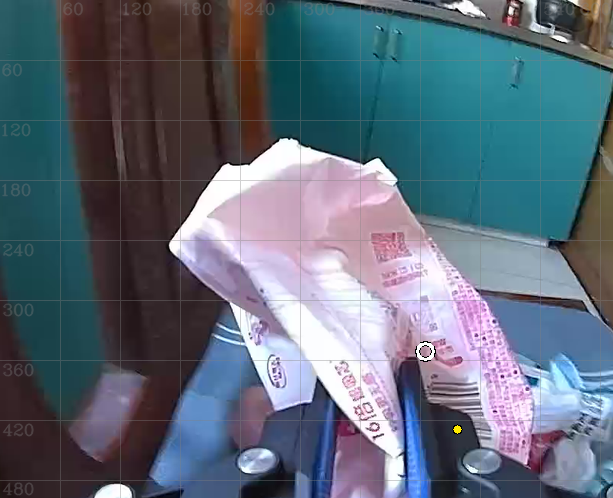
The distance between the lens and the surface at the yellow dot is 0.08 metres.
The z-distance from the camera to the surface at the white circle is 0.11 metres.
